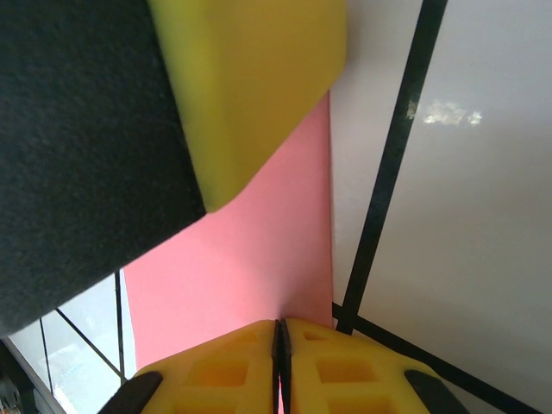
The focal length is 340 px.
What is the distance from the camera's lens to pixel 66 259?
0.039 meters

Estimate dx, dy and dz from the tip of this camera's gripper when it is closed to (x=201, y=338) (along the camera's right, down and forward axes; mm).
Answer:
(-28, 11, 27)

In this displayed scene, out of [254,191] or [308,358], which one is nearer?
[308,358]

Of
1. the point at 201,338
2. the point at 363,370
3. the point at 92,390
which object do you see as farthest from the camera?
the point at 92,390

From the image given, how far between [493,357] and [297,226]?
4.7 cm

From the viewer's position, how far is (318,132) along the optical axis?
74 millimetres

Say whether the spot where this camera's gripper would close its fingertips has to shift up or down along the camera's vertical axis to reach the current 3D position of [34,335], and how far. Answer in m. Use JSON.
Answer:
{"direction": "down", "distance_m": 0.058}

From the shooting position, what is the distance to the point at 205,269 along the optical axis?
11.0cm

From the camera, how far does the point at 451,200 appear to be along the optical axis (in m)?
0.061

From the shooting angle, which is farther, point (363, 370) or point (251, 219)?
point (251, 219)

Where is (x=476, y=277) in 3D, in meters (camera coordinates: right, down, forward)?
(0.037, 0.012, 0.062)

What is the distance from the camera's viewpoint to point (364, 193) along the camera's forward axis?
0.071 metres

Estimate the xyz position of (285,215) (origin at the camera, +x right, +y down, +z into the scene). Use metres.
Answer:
(0.002, 0.001, 0.084)

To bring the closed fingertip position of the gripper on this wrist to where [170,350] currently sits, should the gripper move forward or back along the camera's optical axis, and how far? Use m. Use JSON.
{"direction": "forward", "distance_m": 0.042}

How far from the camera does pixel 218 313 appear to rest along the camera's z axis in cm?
11.1

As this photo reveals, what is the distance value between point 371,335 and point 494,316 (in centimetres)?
2.6

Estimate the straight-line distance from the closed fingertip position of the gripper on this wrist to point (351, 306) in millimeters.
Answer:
24

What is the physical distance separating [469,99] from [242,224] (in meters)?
0.060

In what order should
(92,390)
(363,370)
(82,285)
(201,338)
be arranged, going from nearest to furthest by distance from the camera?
(82,285) < (363,370) < (201,338) < (92,390)

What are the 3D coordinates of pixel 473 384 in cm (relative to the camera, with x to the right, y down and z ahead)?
(3.9, 3.4, 6.7)

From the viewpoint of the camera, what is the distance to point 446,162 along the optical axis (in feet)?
0.197

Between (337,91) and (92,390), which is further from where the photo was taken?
(92,390)

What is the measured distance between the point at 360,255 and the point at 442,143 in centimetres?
2.8

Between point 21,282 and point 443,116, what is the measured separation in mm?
66

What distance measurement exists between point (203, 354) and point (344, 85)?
0.062 meters

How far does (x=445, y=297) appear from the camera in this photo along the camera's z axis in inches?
2.59

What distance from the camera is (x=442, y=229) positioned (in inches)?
2.49
